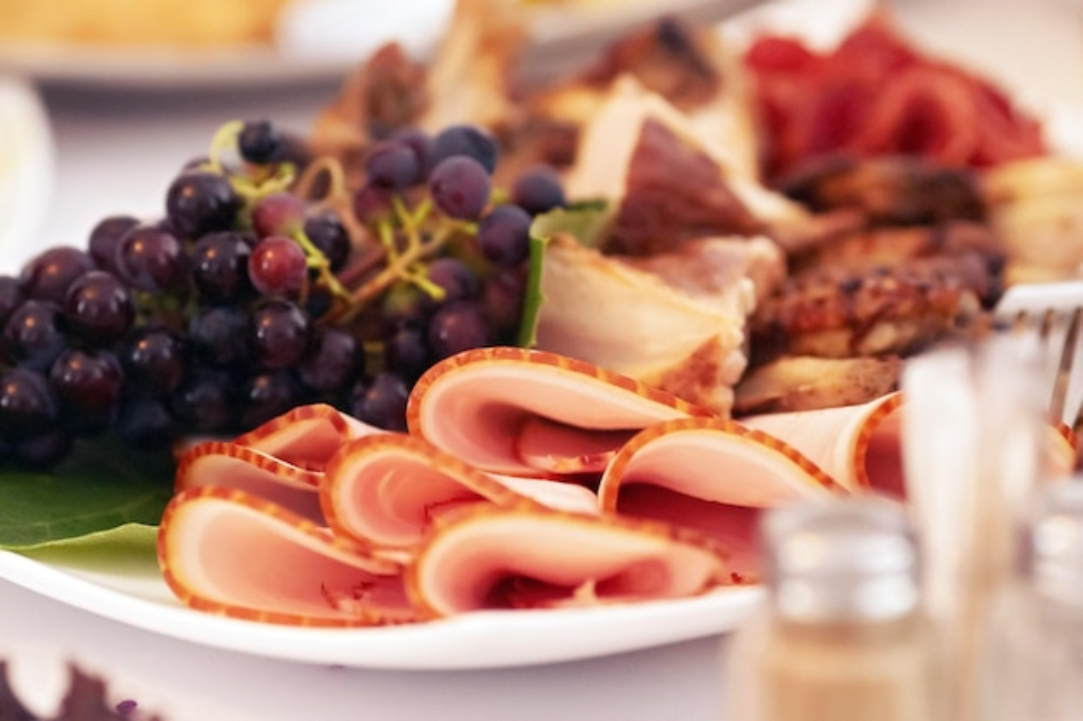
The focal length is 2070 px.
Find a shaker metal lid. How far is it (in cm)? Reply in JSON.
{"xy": [841, 561], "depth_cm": 40.9}
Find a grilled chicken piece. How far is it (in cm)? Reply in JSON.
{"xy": [872, 308], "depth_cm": 62.0}
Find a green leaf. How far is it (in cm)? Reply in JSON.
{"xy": [540, 236], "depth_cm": 63.2}
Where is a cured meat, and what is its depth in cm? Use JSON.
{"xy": [556, 562], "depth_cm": 51.7}
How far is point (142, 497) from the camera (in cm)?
61.7
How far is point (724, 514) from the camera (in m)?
0.57
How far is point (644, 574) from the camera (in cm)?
51.4
